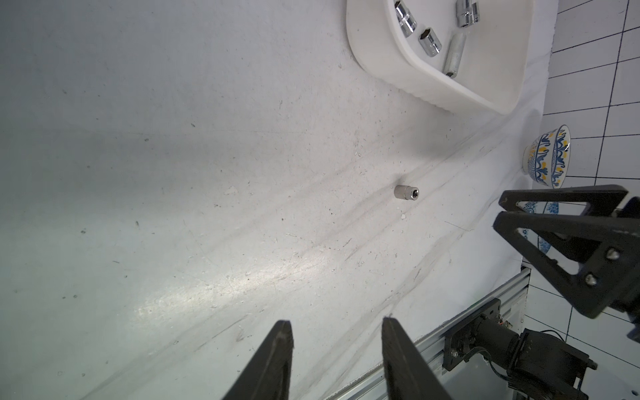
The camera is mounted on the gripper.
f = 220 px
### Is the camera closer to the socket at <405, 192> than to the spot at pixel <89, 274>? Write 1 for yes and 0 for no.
0

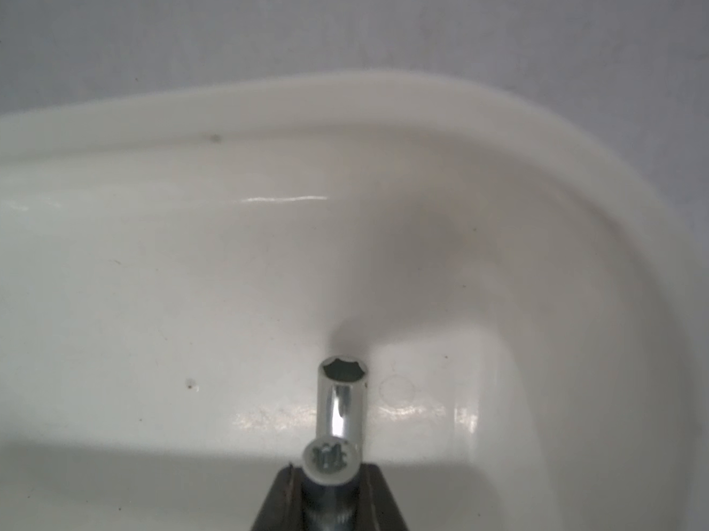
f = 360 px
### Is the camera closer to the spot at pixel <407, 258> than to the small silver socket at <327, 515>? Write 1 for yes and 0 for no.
0

